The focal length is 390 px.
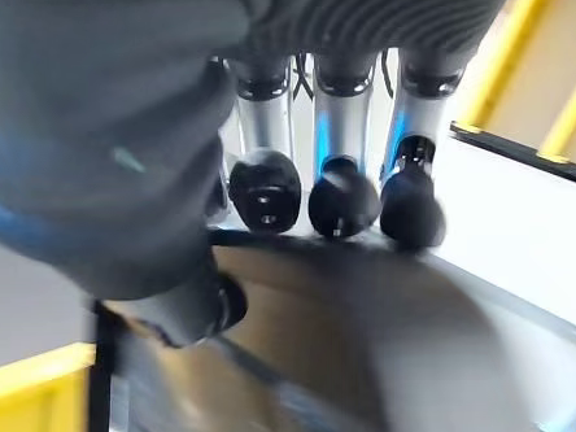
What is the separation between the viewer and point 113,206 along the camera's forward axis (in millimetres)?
50

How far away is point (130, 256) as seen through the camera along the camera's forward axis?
0.06 meters

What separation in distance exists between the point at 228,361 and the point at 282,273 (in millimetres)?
25

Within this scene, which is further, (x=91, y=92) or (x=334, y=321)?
(x=334, y=321)

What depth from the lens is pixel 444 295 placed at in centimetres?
8.0

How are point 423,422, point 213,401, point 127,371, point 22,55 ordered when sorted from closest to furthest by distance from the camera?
point 22,55 < point 423,422 < point 213,401 < point 127,371

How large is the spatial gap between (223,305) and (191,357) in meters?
0.02

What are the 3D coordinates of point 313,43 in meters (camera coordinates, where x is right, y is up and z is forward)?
(0.004, 0.027, 0.064)

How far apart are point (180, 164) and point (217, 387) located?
56 millimetres

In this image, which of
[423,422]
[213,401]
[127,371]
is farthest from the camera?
[127,371]

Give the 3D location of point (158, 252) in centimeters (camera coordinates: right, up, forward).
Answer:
(-2.0, -0.6, 6.2)

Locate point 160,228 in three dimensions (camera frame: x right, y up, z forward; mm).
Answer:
(-20, -2, 61)

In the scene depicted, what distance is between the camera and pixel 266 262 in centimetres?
8.4

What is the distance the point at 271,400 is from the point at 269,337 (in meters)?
0.01

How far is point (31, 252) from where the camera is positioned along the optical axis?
0.05 metres

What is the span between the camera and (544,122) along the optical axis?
1.07 m

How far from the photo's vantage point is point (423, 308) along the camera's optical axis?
7.6cm

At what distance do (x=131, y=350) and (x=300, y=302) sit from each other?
0.09 m

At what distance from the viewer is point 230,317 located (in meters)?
0.08

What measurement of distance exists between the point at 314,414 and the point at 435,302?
3.3 cm

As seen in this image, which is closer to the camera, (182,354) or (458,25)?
(458,25)

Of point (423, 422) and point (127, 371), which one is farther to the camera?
point (127, 371)

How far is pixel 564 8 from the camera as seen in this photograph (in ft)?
3.28
